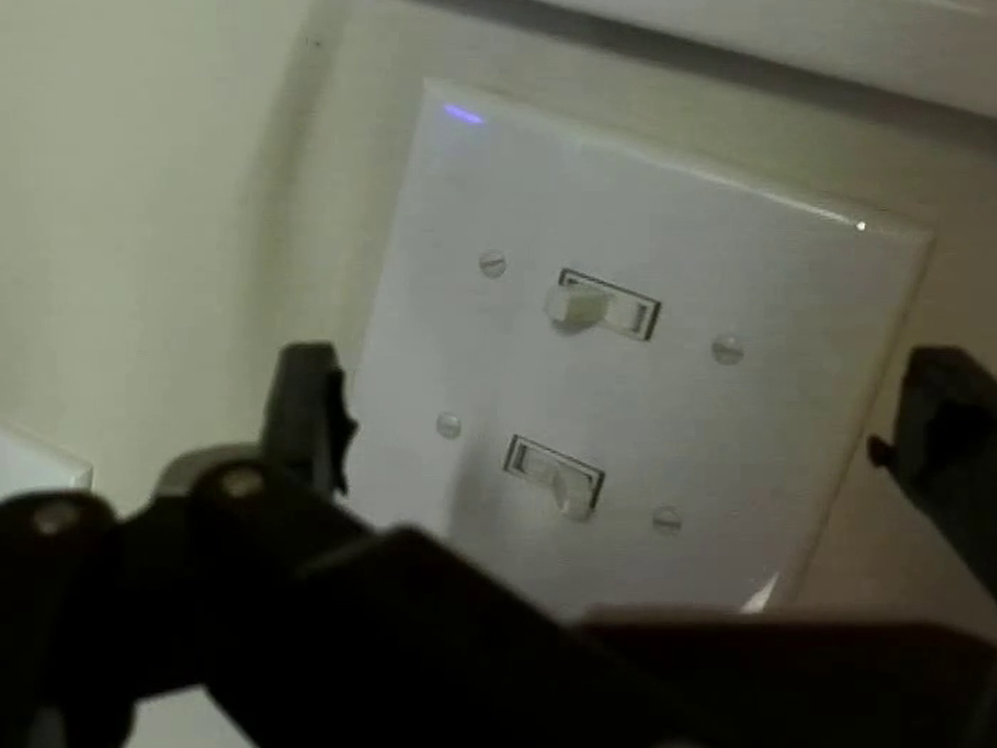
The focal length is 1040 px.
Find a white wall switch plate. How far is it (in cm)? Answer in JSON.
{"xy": [710, 412], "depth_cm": 24.6}
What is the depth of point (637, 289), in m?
0.25
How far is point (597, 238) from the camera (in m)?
0.25
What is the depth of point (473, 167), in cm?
26.2
